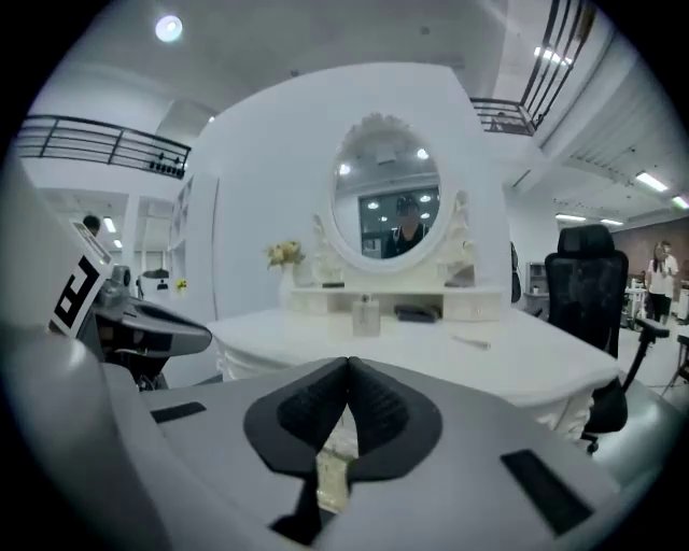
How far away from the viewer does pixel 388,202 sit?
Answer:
About 64.8 centimeters.
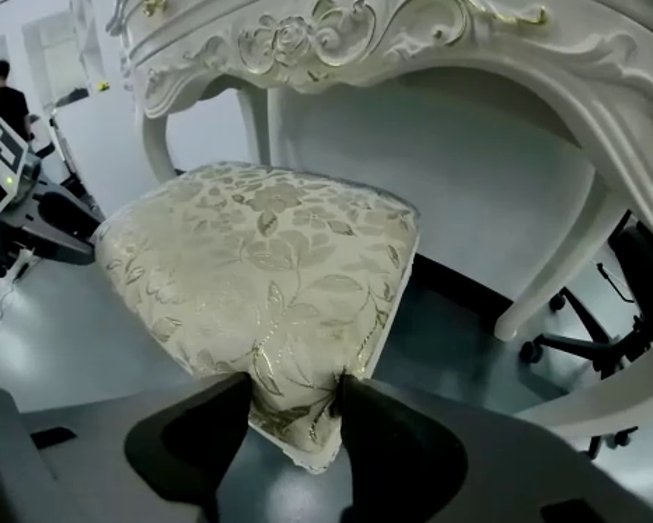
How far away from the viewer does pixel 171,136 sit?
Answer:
About 107.8 centimeters.
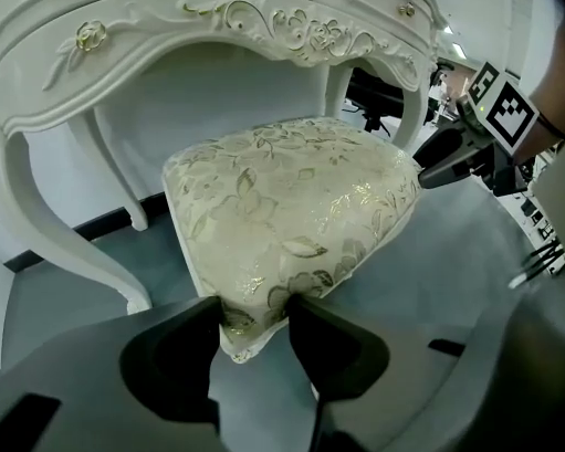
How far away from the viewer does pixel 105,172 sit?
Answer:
About 33.0 centimeters.
